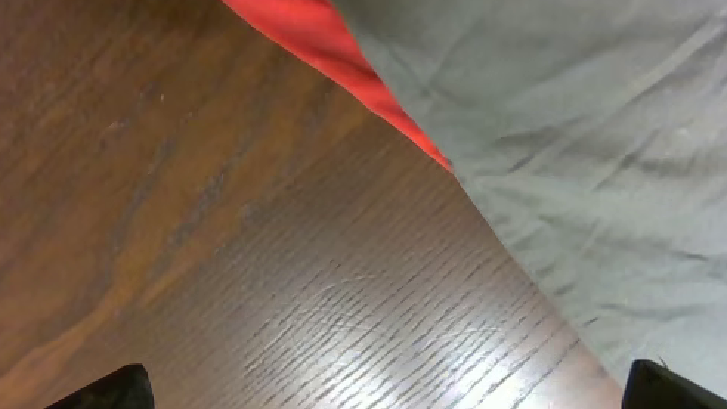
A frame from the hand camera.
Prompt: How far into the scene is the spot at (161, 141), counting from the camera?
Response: It's roughly 20.6 centimetres from the lens.

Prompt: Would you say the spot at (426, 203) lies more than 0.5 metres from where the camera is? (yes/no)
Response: no

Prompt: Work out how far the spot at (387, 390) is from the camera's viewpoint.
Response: Close to 23.3 centimetres.

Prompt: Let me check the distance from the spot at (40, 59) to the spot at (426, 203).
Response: About 16.8 centimetres apart.

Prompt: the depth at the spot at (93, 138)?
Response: Roughly 20.5 centimetres from the viewpoint.

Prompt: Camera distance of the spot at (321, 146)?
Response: Somewhere near 20.8 centimetres.

